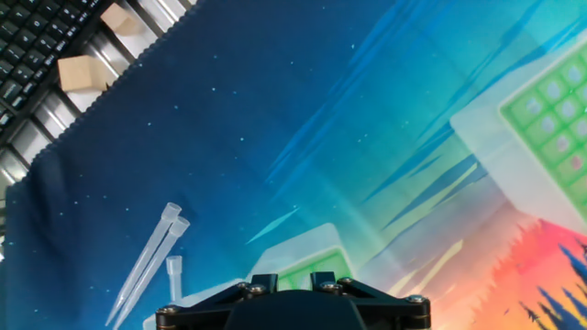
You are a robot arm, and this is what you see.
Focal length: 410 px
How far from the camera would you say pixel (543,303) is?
16.8 inches
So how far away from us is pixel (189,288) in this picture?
17.3 inches
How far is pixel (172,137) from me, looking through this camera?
16.9 inches
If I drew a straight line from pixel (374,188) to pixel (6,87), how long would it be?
15.0 inches
